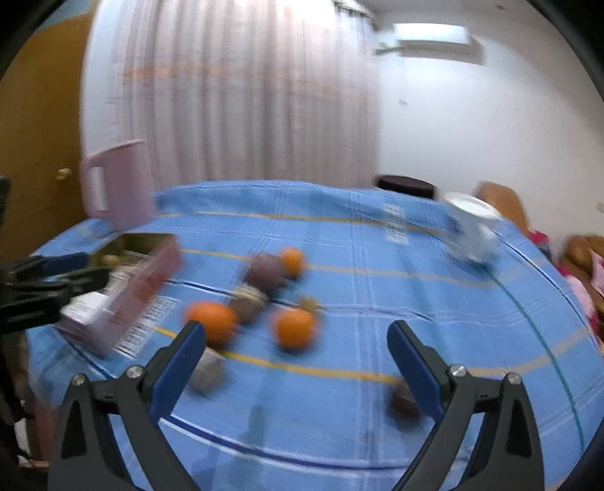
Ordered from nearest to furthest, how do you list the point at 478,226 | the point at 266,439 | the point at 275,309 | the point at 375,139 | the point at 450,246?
the point at 266,439 → the point at 275,309 → the point at 478,226 → the point at 450,246 → the point at 375,139

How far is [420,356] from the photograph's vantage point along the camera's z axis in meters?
0.08

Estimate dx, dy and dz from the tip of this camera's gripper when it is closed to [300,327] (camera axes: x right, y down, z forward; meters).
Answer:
(0.003, 0.020, 0.054)

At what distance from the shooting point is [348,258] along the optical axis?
0.33 metres

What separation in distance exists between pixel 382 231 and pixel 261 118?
1278 mm

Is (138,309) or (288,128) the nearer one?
(138,309)

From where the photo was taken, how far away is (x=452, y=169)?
1.87 metres

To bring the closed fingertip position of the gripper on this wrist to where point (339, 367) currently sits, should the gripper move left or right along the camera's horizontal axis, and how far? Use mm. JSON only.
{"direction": "right", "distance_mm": 36}

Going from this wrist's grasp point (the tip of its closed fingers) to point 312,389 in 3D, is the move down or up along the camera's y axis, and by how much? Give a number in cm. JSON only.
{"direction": "down", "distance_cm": 6.3}

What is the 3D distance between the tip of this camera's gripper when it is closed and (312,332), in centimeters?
6.2

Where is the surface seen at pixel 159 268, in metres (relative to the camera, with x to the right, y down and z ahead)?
(-0.172, 0.012, 0.257)

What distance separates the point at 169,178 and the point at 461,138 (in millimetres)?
2564

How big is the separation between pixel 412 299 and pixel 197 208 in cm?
48.5

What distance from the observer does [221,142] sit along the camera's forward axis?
1.21 m

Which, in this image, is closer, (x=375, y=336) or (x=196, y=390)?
(x=196, y=390)

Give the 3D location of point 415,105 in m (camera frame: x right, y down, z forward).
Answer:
(1.291, -1.648, 1.827)

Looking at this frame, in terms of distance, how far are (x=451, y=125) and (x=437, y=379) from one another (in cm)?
265.1

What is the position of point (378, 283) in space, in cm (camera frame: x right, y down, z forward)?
(10.4, 3.0, 27.4)

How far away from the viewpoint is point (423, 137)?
1950mm

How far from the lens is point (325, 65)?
1.39 metres

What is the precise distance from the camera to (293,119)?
1.42 m

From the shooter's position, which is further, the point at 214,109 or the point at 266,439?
the point at 214,109

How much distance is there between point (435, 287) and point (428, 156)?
95.60 inches

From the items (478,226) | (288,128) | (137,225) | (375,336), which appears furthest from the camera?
(288,128)

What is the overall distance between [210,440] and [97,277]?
157 mm

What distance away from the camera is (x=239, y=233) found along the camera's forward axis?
1.334ft

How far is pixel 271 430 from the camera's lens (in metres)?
0.13
